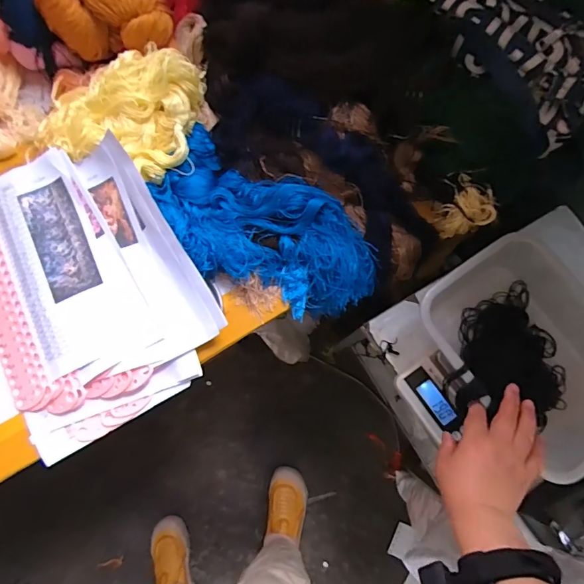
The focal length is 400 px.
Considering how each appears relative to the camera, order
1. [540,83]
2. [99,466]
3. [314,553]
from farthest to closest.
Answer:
[99,466], [314,553], [540,83]

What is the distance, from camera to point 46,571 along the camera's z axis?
43.93 inches

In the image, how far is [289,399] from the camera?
116.2 centimetres

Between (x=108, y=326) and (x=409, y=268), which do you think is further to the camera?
(x=409, y=268)

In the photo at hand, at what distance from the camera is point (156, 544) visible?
3.460ft

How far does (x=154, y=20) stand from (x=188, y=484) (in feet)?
3.506

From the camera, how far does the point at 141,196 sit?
0.529 m

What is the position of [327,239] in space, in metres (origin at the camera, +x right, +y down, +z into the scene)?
(0.047, -0.070, 0.530)

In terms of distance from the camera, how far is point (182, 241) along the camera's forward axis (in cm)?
51.0

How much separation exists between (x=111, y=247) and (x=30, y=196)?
0.144 metres

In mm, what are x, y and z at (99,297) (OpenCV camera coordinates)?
(-254, 7, 525)

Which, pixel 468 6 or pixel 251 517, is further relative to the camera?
pixel 251 517

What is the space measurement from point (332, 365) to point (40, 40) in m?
0.966

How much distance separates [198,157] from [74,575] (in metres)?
1.232

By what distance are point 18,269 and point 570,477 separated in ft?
2.506

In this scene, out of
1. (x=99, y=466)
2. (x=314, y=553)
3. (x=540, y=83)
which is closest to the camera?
(x=540, y=83)

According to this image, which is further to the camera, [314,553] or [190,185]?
[314,553]

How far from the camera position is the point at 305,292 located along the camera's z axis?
1.794 ft

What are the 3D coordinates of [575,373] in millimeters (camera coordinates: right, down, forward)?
(404, 117, 568)

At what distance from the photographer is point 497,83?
520 mm

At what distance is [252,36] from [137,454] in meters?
1.132

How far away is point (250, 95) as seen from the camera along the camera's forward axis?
0.536m

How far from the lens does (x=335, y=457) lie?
3.753 feet
